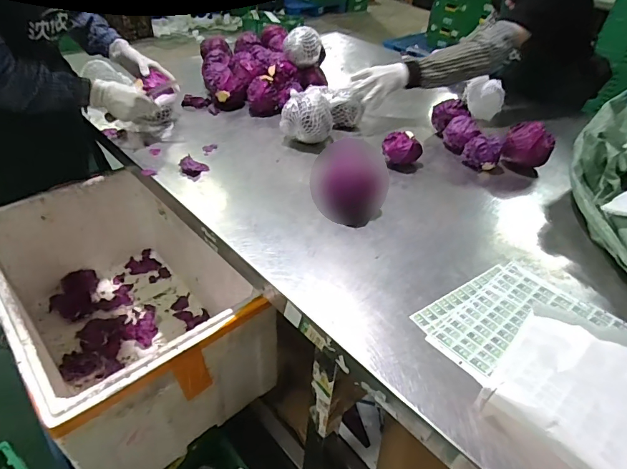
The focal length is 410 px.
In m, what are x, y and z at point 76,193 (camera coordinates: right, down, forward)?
(-0.617, -0.107, 1.072)

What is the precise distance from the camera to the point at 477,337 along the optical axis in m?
0.61

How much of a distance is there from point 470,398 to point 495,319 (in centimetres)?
14.7

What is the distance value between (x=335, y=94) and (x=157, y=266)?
75.7 cm

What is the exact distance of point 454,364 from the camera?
22.54 inches

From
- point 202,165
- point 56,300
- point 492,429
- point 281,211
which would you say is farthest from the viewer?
point 56,300

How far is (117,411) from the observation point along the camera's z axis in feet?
2.27

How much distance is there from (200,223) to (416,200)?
1.464 ft

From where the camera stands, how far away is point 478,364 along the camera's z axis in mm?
570

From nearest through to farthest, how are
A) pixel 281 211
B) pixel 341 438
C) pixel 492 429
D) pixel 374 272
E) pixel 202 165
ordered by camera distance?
pixel 492 429 < pixel 374 272 < pixel 281 211 < pixel 202 165 < pixel 341 438

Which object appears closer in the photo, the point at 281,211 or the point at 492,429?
the point at 492,429

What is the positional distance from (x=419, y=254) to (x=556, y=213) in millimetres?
379

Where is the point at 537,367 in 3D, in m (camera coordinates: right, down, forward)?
(0.312, 0.186, 0.575)

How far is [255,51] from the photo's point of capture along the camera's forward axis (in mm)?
1378

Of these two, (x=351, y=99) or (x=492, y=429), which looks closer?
(x=492, y=429)

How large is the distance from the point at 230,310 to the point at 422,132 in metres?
0.72

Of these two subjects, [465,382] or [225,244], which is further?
[225,244]

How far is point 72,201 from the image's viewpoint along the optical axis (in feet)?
3.53

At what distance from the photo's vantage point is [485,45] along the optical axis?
110.1 cm

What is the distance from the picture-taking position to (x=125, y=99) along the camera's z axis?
0.93 metres

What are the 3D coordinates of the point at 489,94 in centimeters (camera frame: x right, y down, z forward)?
(54.4, -43.6, 127.8)

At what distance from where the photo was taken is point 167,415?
0.80 meters

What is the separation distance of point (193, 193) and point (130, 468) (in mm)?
556
